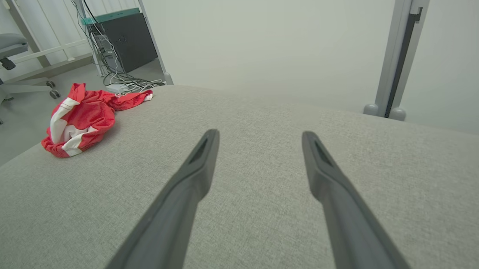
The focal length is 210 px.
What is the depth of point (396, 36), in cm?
50.8
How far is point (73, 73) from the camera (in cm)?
213.3
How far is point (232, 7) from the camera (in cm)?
69.9
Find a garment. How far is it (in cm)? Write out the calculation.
Pixel: (84, 119)
Opposite edges: (71, 87), (107, 131)
Size in pixels = sqrt((107 - 71)^2 + (131 - 87)^2) = 57 px
Actual size ≈ 9.3 cm
Depth = focal length * actual size / size in pixels = 210 * 9.3 / 57 = 34.3 cm
